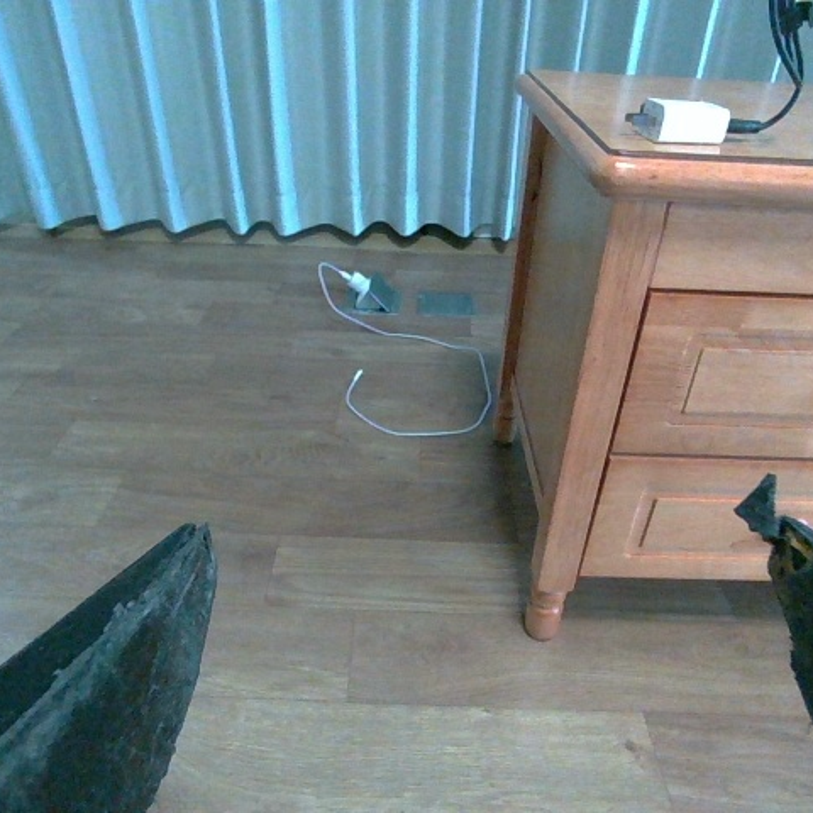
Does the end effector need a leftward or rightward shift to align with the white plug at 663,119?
right
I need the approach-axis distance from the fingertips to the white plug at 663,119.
39.9 centimeters
